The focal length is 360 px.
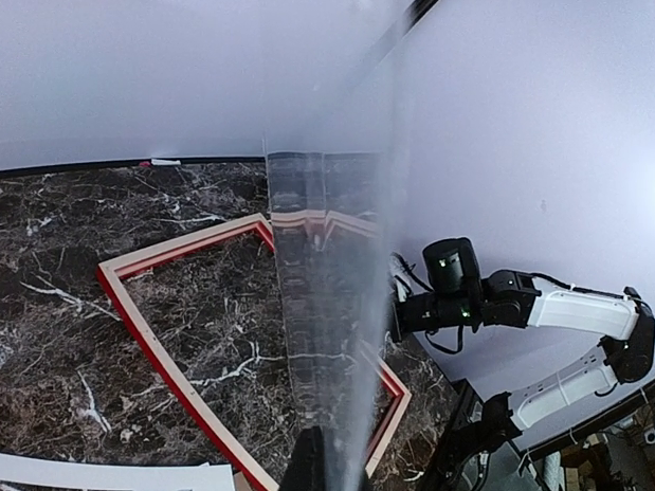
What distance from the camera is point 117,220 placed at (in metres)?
0.457

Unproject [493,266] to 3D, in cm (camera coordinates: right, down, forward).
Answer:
(36.3, 4.4, 73.6)

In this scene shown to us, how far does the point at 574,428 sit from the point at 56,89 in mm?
1196

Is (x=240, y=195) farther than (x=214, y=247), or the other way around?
(x=240, y=195)

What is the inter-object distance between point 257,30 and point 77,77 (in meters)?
0.291

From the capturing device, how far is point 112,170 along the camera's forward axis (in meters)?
0.502

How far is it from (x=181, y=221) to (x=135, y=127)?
0.174 meters

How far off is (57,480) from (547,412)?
2.215ft

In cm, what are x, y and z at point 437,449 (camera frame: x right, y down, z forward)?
(20.6, 37.6, 58.0)

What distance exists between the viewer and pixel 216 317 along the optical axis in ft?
1.557

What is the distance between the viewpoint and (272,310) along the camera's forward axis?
0.554 m

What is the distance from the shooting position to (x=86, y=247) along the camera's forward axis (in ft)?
1.297

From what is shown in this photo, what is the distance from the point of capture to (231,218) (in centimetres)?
62.8

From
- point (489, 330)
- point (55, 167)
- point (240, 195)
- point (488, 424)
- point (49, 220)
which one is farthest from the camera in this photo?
point (489, 330)

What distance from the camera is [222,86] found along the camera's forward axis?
569 mm

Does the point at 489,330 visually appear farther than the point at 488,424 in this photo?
Yes

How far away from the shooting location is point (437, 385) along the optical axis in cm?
71.6

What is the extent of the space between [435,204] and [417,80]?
0.940ft

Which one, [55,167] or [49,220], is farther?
[55,167]

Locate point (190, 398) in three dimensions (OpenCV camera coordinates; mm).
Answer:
(-153, 172, 364)

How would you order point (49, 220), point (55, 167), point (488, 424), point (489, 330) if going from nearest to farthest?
point (49, 220) → point (55, 167) → point (488, 424) → point (489, 330)

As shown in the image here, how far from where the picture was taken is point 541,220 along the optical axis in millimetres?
666

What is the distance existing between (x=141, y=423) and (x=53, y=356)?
0.387 ft
